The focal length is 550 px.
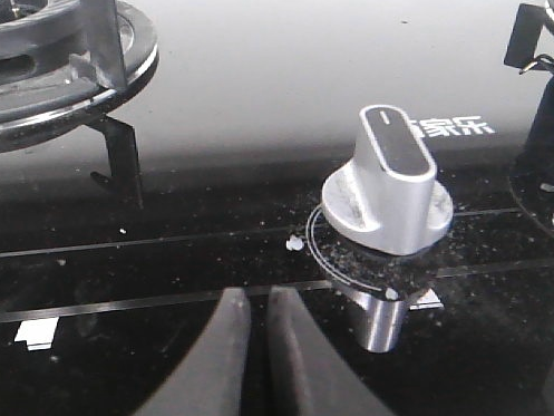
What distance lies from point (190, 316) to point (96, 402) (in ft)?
0.115

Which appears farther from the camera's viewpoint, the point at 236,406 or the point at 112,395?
the point at 112,395

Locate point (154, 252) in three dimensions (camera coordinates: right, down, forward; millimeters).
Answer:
(-42, 15, 189)

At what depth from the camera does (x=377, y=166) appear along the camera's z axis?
16.8 cm

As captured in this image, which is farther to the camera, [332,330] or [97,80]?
[97,80]

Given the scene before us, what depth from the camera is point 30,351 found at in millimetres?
156

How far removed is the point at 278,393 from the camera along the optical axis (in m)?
0.083

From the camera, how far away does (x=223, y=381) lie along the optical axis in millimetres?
73

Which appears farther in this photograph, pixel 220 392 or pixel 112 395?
pixel 112 395

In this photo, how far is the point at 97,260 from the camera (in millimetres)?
186

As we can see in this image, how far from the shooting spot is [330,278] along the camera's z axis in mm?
177

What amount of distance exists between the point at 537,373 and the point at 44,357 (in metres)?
0.133

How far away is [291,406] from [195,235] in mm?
127

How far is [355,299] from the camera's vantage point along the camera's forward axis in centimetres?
17.0

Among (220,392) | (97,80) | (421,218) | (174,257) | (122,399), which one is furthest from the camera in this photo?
(97,80)

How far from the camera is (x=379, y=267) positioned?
7.16 inches

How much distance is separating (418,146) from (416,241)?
0.096 ft

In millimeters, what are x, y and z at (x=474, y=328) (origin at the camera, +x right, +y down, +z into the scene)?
(57, 34, 164)

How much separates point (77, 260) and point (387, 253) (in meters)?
0.104

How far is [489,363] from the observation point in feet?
0.509

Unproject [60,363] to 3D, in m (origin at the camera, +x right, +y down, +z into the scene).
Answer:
(-0.059, 0.042, 0.153)

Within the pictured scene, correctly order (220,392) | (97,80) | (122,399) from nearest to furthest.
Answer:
(220,392)
(122,399)
(97,80)
